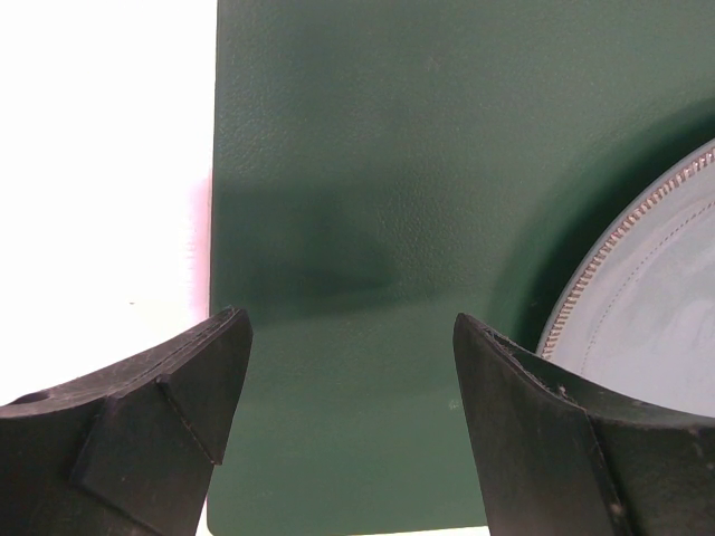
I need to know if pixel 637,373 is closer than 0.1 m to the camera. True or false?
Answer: false
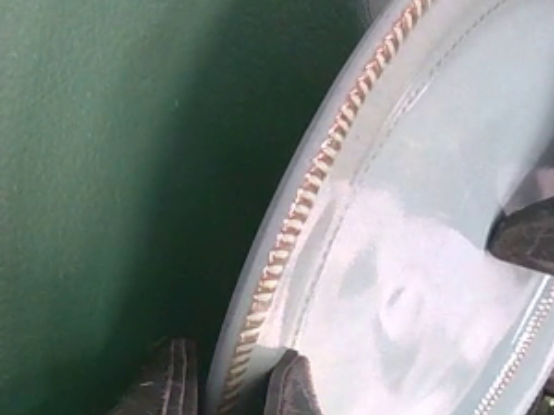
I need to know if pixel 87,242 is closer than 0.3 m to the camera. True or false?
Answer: true
